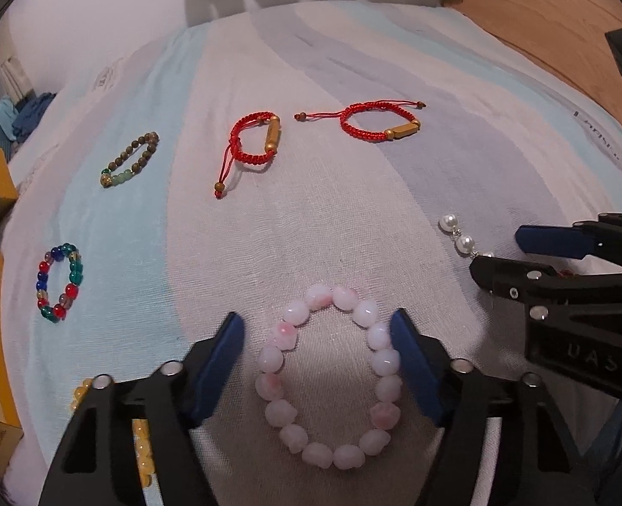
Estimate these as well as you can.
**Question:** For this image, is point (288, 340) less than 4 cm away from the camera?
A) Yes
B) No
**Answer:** B) No

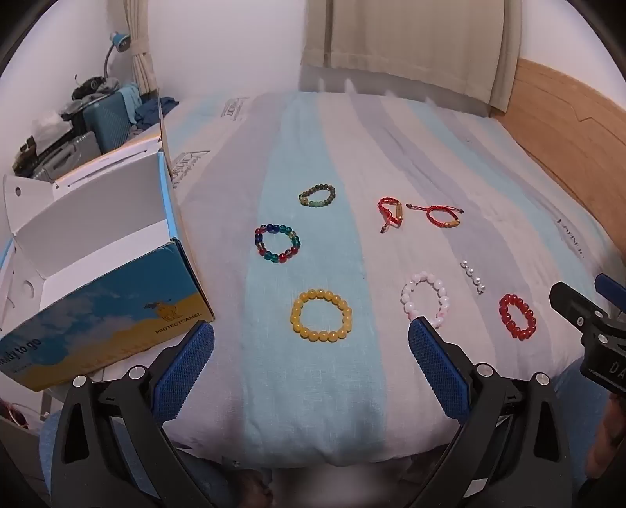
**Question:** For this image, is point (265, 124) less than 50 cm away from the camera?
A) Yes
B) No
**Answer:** B) No

